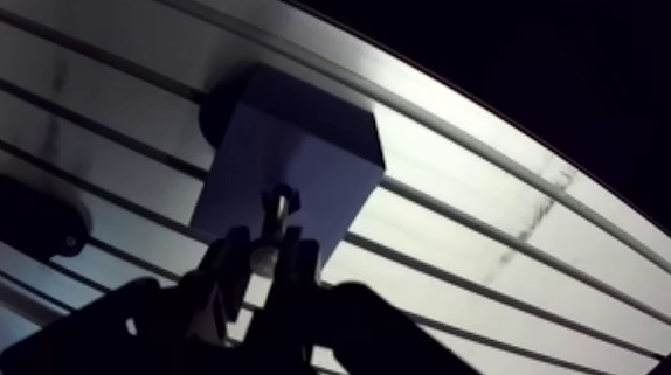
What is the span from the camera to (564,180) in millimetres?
288

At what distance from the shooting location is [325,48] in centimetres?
24.6

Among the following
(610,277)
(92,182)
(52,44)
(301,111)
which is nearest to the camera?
(301,111)

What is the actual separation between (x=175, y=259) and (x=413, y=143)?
0.196m

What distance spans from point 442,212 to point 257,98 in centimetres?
16.3

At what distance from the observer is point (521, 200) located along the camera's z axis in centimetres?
29.7

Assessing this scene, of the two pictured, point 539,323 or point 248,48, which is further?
point 539,323

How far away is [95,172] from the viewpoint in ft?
0.937

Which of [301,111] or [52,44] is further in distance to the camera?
[52,44]

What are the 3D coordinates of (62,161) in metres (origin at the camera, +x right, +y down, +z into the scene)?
(-0.198, -0.020, 0.281)

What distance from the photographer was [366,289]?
0.421ft

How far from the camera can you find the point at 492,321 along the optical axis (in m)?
0.360

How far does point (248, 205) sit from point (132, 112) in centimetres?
11.6

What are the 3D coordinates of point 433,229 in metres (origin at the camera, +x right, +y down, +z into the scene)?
(0.068, 0.029, 0.309)

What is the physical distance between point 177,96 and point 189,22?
0.047 metres

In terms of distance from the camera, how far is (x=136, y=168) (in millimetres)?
285

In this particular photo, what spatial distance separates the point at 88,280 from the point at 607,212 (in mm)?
436

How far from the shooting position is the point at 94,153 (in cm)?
27.9

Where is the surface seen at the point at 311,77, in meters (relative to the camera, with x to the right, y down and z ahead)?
(-0.014, -0.064, 0.255)

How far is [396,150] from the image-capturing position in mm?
278

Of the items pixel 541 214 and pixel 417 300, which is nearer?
pixel 541 214

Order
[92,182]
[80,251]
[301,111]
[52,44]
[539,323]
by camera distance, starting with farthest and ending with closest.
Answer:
[539,323]
[80,251]
[92,182]
[52,44]
[301,111]

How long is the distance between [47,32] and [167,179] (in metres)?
0.134
